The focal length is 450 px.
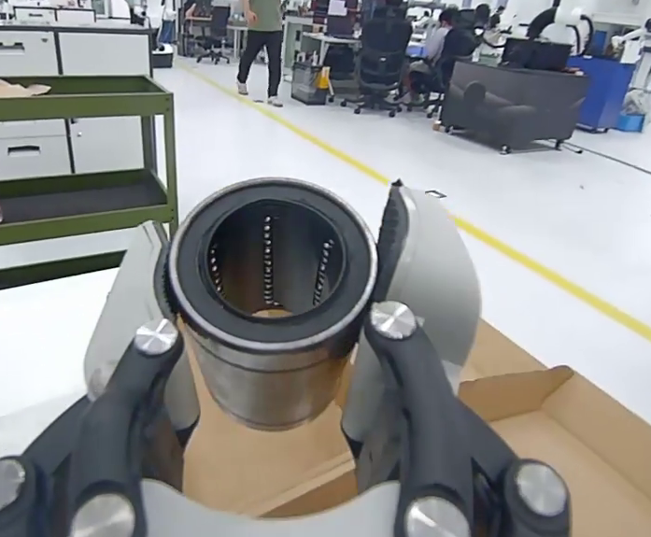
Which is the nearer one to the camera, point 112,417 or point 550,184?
point 112,417

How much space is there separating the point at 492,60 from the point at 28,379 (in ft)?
12.848

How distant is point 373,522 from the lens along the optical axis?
0.209 ft

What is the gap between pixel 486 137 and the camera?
3.331m

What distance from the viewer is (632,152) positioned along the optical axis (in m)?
3.531

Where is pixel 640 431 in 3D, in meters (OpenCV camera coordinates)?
(0.318, 0.166, 0.476)

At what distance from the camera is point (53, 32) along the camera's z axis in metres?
1.482

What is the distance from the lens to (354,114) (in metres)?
3.993

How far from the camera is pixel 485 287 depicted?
1778mm

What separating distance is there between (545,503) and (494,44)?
13.286 ft

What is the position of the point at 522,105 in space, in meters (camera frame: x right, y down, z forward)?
(1.366, -1.131, 3.081)

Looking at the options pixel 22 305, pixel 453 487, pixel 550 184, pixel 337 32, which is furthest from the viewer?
pixel 337 32

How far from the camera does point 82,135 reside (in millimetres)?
1821

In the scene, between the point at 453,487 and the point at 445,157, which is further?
the point at 445,157

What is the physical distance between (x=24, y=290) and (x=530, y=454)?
0.684m

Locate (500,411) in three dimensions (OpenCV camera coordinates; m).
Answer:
(0.173, 0.143, 0.472)

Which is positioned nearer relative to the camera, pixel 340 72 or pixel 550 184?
pixel 550 184

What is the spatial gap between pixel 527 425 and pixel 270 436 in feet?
0.873

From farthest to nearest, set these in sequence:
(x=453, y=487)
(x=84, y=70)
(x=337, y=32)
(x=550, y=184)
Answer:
(x=337, y=32), (x=550, y=184), (x=84, y=70), (x=453, y=487)

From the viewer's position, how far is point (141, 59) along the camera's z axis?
1.660 m

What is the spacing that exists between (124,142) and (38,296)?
1523 mm

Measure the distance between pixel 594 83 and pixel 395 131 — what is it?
1.763m

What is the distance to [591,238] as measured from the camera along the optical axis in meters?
2.207
